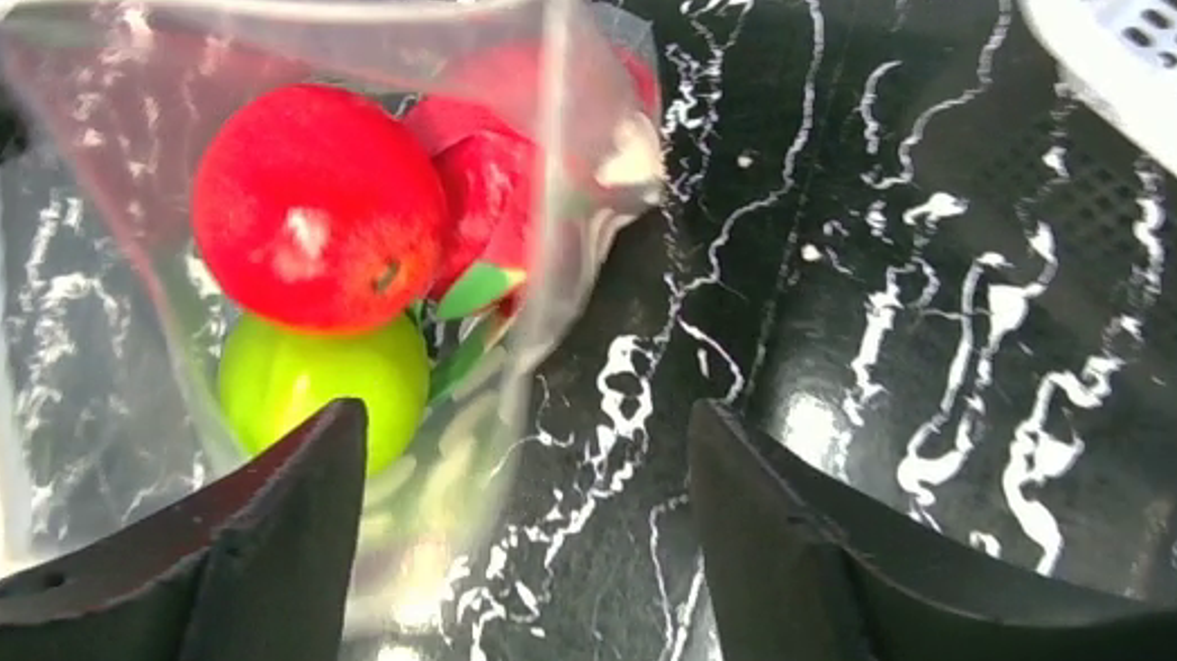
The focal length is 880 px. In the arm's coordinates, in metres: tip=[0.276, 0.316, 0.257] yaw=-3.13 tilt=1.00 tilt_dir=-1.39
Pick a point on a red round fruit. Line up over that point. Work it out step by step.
Red round fruit: pixel (318, 203)
Spot straight below the gripper: (673, 410)
Offset right in the image ≈ -0.083 m
Offset up in the image ≈ 0.061 m
Image right, in the arm's axes = (cos(yaw), sin(yaw)) = (cos(-3.13), sin(-3.13)) = (-1.000, -0.012)
Image up, in the arm's axes = (-sin(yaw), cos(yaw)) = (0.012, -1.000)
Move = offset right * image right + offset up * image up = -0.083 * (-1.000, -0.012) + 0.061 * (0.012, -1.000) = (0.084, -0.060) m
Target = tip + move = (0.276, 0.316) + (0.084, -0.060) = (0.360, 0.256) m
Length of the move = sqrt(0.084^2 + (-0.060)^2) = 0.103 m
Lined up before the move (within 0.02 m)? 0.103 >= 0.02, so no
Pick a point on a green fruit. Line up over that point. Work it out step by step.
Green fruit: pixel (280, 376)
Spot straight below the gripper: (673, 410)
Offset right in the image ≈ -0.123 m
Offset up in the image ≈ 0.013 m
Image right, in the arm's axes = (cos(yaw), sin(yaw)) = (cos(-3.13), sin(-3.13)) = (-1.000, -0.012)
Image up, in the arm's axes = (-sin(yaw), cos(yaw)) = (0.012, -1.000)
Move = offset right * image right + offset up * image up = -0.123 * (-1.000, -0.012) + 0.013 * (0.012, -1.000) = (0.123, -0.012) m
Target = tip + move = (0.276, 0.316) + (0.123, -0.012) = (0.399, 0.304) m
Length of the move = sqrt(0.123^2 + (-0.012)^2) = 0.124 m
Lined up before the move (within 0.02 m)? 0.124 >= 0.02, so no
